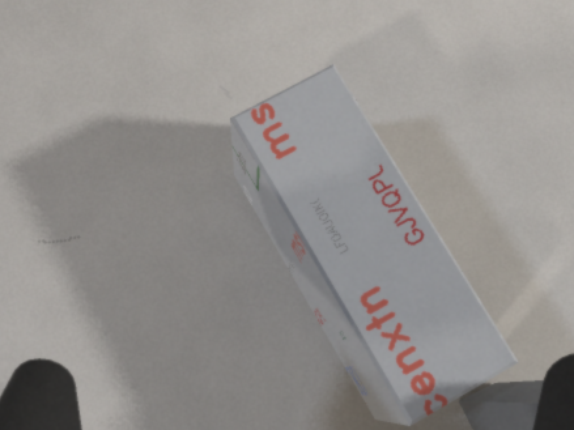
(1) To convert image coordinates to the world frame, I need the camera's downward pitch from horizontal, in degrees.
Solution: 74
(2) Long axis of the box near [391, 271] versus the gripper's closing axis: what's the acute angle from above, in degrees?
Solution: 62
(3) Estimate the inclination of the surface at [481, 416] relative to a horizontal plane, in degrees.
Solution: 90
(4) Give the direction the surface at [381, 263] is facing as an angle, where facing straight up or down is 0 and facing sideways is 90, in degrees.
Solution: 0
